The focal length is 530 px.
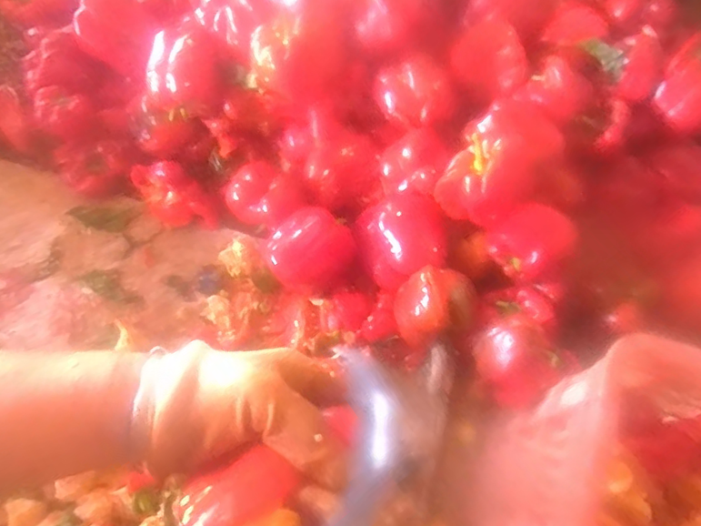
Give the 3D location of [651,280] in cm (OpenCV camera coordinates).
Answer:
(37.1, 2.2, 65.1)

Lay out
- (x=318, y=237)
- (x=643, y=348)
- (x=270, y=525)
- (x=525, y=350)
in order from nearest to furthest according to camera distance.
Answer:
(x=270, y=525), (x=643, y=348), (x=525, y=350), (x=318, y=237)

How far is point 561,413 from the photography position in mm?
457

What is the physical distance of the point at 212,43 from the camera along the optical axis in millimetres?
651

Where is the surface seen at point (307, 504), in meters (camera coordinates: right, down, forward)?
(-0.020, 0.112, 0.244)

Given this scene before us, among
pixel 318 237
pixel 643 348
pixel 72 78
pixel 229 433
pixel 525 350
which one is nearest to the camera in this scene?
pixel 229 433

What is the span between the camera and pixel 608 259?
2.162 ft

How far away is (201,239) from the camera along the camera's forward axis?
0.718 m

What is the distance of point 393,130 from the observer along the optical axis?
26.98 inches

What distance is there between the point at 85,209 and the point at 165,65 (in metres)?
0.230

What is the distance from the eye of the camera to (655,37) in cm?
72.0

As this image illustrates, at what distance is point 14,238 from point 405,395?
55.9 centimetres

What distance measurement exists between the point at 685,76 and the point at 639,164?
12.7 cm

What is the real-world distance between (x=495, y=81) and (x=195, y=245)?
44.4 cm

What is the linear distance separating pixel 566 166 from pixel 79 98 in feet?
2.081

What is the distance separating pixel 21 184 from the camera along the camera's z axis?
2.397 feet

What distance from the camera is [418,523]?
1.915ft

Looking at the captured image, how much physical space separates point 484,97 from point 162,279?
0.472 metres

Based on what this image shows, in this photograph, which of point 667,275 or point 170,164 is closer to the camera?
point 667,275

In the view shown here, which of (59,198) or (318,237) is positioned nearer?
(318,237)

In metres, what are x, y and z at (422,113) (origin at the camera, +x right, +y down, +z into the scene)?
(0.090, -0.186, 0.660)

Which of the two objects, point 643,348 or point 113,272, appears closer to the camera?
point 643,348

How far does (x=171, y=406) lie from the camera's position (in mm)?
270
